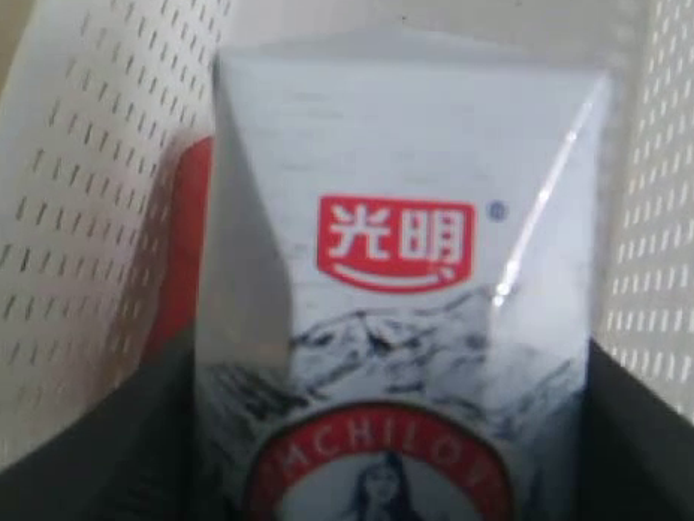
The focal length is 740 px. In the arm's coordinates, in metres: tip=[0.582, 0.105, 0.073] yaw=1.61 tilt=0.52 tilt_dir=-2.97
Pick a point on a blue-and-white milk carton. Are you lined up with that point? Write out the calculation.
Blue-and-white milk carton: pixel (409, 289)
Where the gripper would land: (385, 378)
Error right in the image ≈ 0.004 m
Error up in the image ≈ 0.014 m
Image right, in the arm's axes = (cos(yaw), sin(yaw)) = (cos(1.61), sin(1.61)) = (-0.039, 0.999)
Image up, in the arm's axes = (-sin(yaw), cos(yaw)) = (-0.999, -0.039)
Move = error right × image right + error up × image up = 0.004 × (-0.039, 0.999) + 0.014 × (-0.999, -0.039) = (-0.014, 0.003) m
Goal = tip + move = (0.582, 0.105) + (-0.014, 0.003) = (0.568, 0.108) m
Distance to move = √((-0.014)² + 0.003²) = 0.014 m
Lined up (within 0.02 m)? 0.014 < 0.02, so yes
